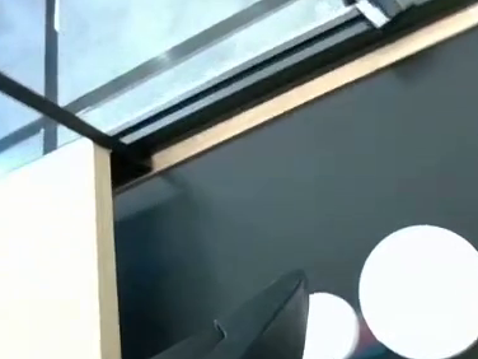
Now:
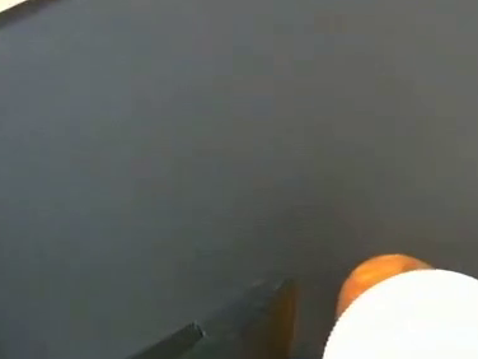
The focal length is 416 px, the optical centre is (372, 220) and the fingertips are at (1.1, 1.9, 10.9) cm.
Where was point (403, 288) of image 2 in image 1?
[402, 239]
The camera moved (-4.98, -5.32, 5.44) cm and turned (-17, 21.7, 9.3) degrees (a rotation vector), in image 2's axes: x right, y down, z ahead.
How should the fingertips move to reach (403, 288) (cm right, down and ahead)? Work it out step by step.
Same point in image 1: (402, 239)
Lens distortion: small
Corrected for the turn = (402, 239) rotated by (17, -21.7, -9.3) degrees = (230, 118)
Disparity in x = 230 - 403 = -173 px
Pixels from centre = 230 - 372 = -142 px
Depth = (focal length * move right - pixels from centre * move ahead) / disparity = (416 * (-4.98) - (-142) * 5.44) / (-173) = (-2071.68 - (-772.48)) / (-173) = -1299.2 / (-173) = 7.5 cm
Right of the camera = (x - centre x) * depth / focal length = (403 - 372) * 7.5 / 416 = 0.6 cm
Down from the camera = (y - centre y) * depth / focal length = (288 - 220) * 7.5 / 416 = 1.2 cm
From the fingertips = (right, down, depth) - fingertips = (0.6, 1.2, 7.5) - (1.1, 1.9, 10.9) = (-0.5, -0.7, -3.4) cm
Between the fingers? maybe
